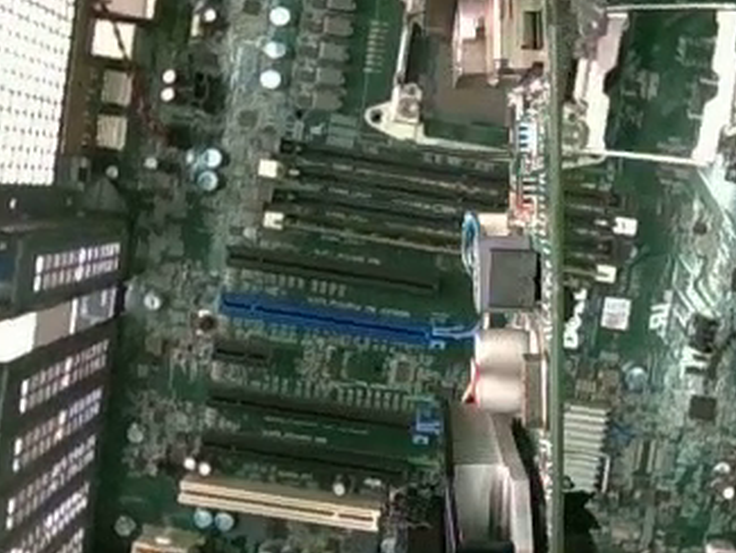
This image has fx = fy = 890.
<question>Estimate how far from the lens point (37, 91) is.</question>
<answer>It's 0.323 meters away.</answer>
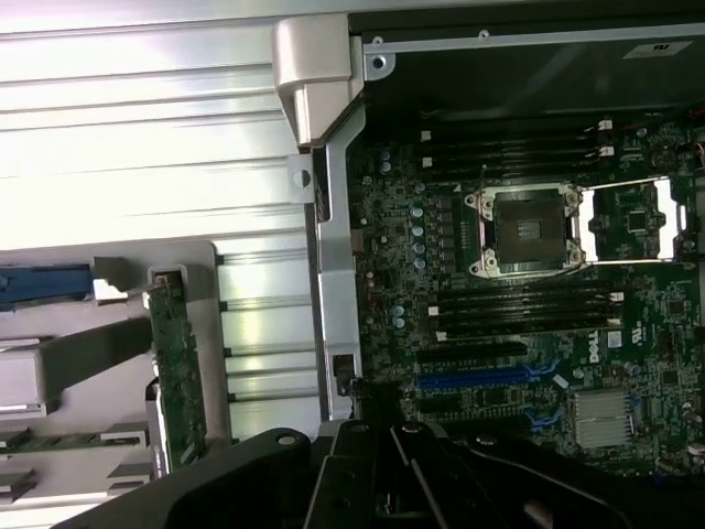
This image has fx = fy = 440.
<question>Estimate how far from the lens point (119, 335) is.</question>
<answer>It's 0.319 meters away.</answer>
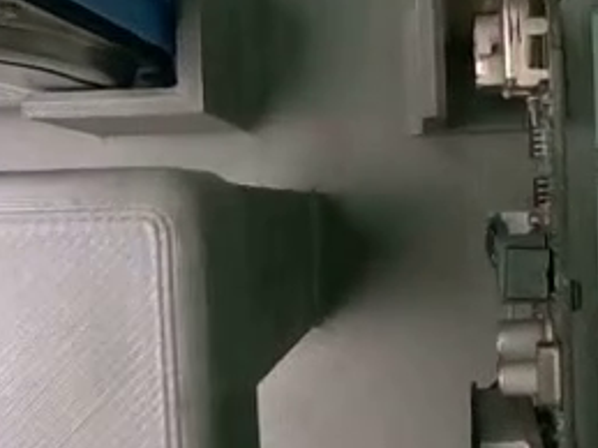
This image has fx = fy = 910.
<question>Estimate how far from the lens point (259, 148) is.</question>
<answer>It's 0.211 meters away.</answer>
